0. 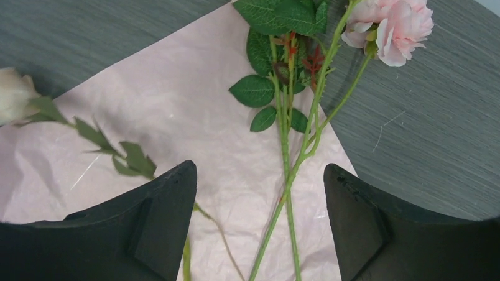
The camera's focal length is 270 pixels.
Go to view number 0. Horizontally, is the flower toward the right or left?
Right.
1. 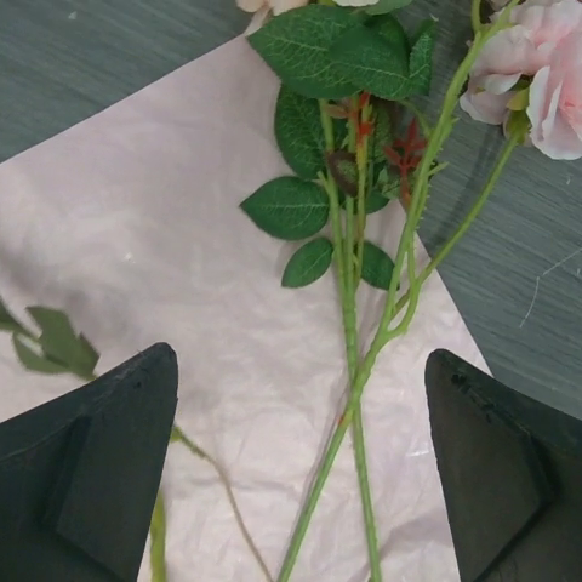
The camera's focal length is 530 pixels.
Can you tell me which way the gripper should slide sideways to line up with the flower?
Right.
